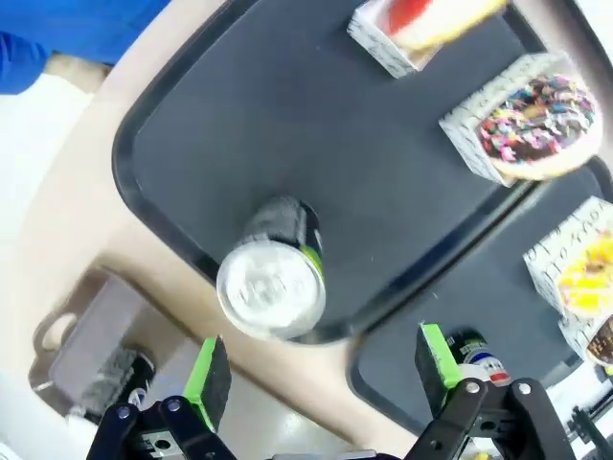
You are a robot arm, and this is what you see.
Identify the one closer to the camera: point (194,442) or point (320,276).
point (194,442)
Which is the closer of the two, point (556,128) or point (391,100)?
point (556,128)
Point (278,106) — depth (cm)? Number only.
23.5
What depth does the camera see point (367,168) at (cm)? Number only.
25.4
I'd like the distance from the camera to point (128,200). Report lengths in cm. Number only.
25.1
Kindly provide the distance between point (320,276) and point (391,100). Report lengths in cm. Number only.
15.3
